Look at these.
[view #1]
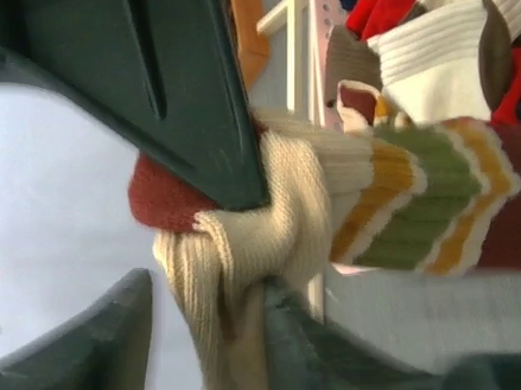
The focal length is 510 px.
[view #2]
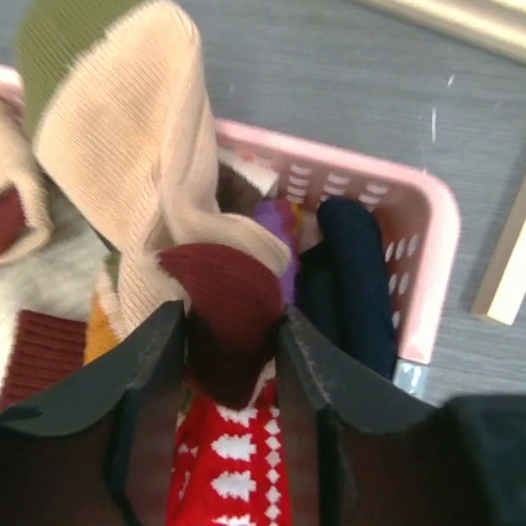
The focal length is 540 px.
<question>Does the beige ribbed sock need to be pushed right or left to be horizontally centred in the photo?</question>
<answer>right</answer>
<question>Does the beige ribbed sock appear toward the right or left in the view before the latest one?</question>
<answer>right</answer>
